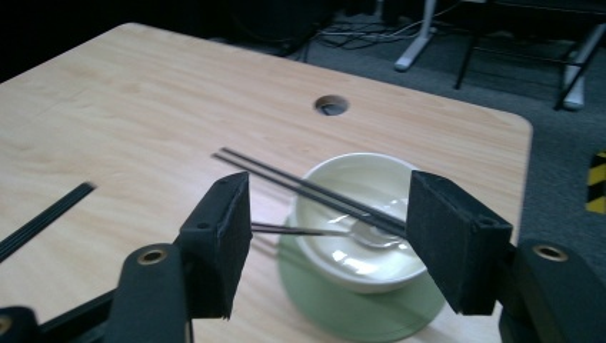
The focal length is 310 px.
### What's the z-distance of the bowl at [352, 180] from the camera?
About 0.291m

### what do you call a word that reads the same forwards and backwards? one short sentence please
it's called a palindrome.

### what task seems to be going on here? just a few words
handling or arranging tableware

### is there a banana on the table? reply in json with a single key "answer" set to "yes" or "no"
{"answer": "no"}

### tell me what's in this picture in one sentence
a robot gripper's dark fingers are over a light wood table, with a cream bowl on a green round mat, a spoon in the bowl and dark chopsticks lying across it.

